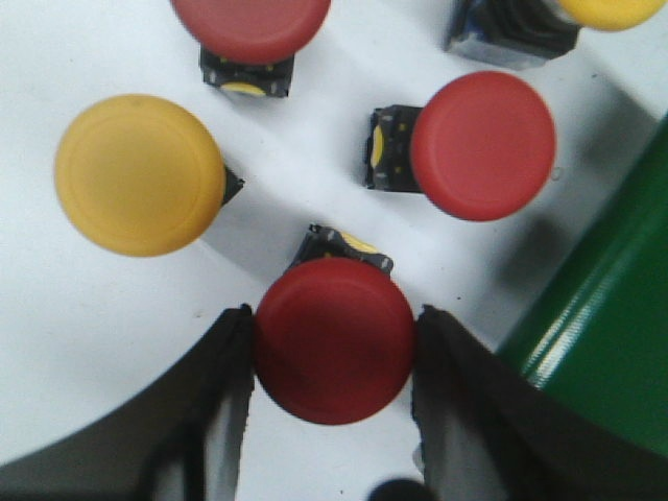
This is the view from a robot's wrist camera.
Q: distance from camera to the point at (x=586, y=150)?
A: 217 millimeters
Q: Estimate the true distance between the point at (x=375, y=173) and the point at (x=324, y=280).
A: 59 millimeters
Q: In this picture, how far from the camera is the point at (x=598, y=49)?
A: 213 millimeters
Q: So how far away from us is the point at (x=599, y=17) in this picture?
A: 133 millimeters
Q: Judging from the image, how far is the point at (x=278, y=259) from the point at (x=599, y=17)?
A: 134 millimeters
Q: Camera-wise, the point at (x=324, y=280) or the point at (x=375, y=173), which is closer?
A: The point at (x=324, y=280)
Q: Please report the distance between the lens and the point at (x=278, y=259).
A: 204 millimeters
